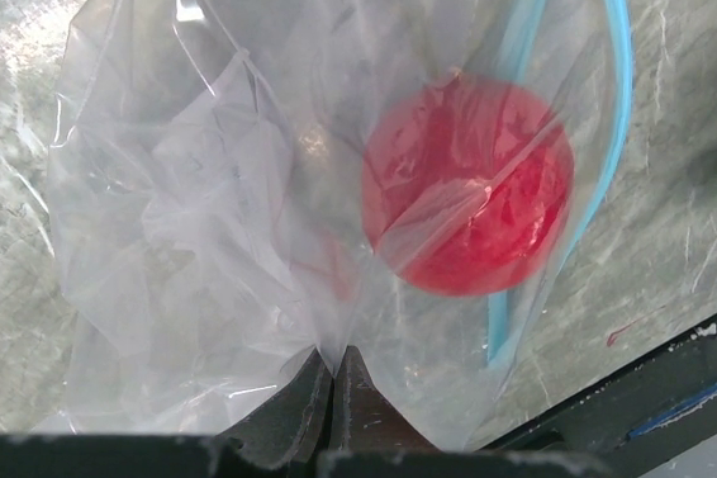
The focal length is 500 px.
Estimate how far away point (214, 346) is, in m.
0.24
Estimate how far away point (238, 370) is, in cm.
25.4
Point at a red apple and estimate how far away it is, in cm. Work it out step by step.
Pixel: (468, 171)
Endpoints: (363, 169), (567, 203)
Span in the image = √((567 − 363)² + (203 − 169)²) = 207 px
True span ≈ 7.3 cm
Distance from the camera = focal length × true span ÷ span in the image = 500 × 7.3 ÷ 207 = 17.6 cm
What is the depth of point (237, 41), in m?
0.17
